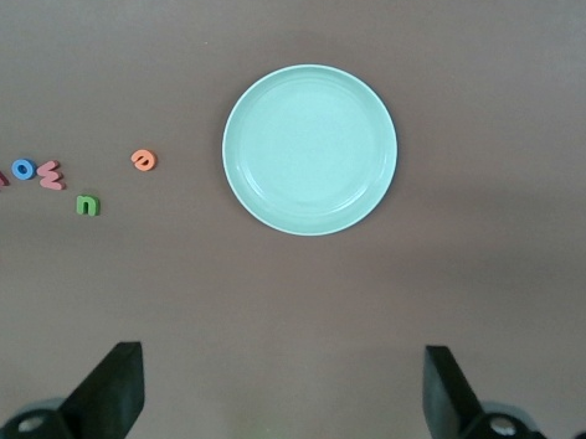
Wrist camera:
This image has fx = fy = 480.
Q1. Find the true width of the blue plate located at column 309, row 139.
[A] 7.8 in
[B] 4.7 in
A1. [A]

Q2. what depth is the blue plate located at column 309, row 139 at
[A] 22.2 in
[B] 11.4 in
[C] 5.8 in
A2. [A]

